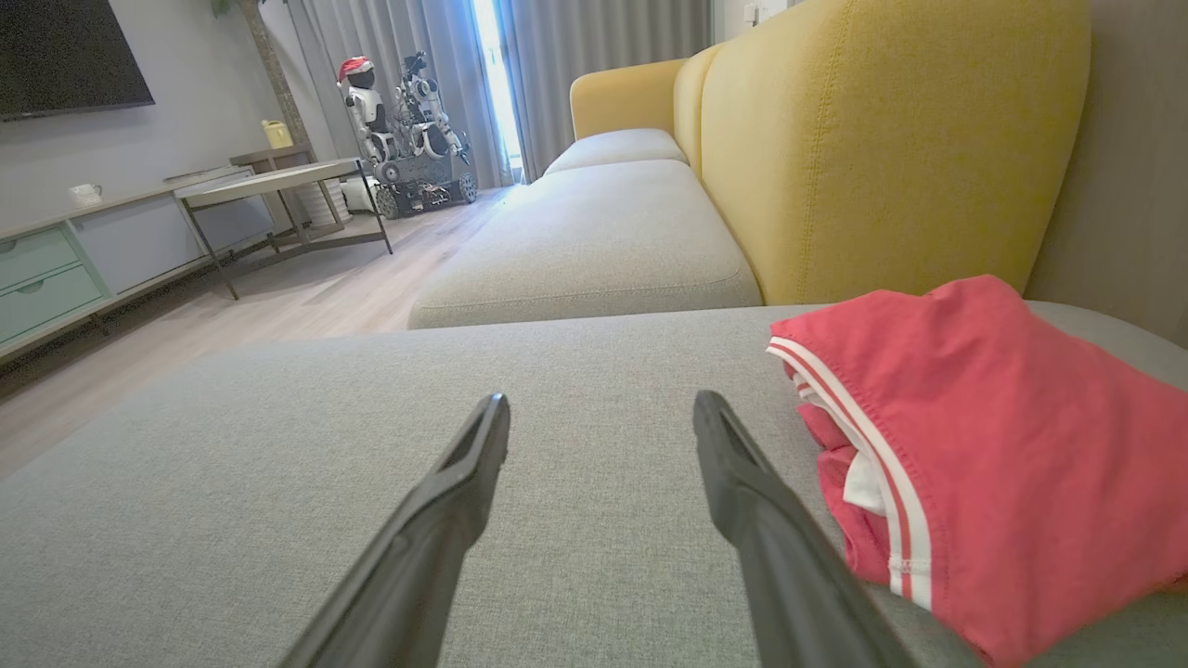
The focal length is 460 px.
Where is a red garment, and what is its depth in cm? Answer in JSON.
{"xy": [984, 444], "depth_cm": 19.7}
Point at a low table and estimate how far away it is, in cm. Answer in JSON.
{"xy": [277, 181], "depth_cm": 189.3}
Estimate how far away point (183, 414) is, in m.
0.431
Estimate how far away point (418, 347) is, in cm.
48.4
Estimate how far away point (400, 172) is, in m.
3.166
